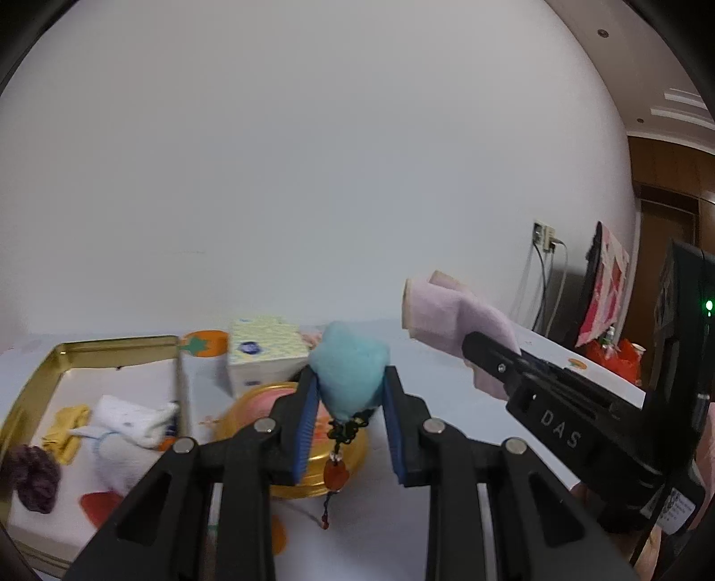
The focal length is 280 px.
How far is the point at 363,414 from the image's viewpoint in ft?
0.355

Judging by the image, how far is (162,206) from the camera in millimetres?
335

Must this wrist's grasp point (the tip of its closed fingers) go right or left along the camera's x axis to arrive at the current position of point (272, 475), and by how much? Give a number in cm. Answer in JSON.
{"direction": "left", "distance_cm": 2.1}

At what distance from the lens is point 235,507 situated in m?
0.046

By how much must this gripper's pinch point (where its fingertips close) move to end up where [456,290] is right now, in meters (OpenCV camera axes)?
(0.070, -0.045, 0.040)

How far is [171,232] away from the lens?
356 mm

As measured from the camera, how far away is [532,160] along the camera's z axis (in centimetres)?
62.3

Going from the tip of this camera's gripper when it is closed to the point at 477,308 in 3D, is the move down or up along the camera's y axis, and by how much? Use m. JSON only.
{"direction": "up", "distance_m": 0.034}

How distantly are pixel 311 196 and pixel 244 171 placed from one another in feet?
0.395

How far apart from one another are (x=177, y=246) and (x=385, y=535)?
453 millimetres

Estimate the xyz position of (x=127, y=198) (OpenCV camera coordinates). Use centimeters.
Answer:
(-34.8, -17.0, 30.1)

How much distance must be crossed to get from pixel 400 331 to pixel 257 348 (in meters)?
0.320

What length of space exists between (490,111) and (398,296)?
1.803 feet

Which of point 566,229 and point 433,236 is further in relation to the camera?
point 566,229

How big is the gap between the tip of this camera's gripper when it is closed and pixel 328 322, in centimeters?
40.0

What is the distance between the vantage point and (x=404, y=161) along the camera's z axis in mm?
470

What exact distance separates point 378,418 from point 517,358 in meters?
0.190

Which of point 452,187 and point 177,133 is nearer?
point 177,133

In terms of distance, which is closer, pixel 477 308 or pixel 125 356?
pixel 477 308

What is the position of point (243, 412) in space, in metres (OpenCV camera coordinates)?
(-0.081, 0.081, 0.188)

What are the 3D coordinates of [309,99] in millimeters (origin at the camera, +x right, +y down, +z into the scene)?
(-66, -345, 360)

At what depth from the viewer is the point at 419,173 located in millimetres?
493

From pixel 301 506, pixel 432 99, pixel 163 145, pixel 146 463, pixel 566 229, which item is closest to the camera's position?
pixel 146 463

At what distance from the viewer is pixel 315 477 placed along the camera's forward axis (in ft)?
0.489

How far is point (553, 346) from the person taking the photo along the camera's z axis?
516 mm

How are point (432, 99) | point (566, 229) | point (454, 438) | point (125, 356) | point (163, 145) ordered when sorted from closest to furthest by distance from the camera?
point (454, 438)
point (125, 356)
point (163, 145)
point (432, 99)
point (566, 229)

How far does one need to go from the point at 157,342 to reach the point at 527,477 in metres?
0.362
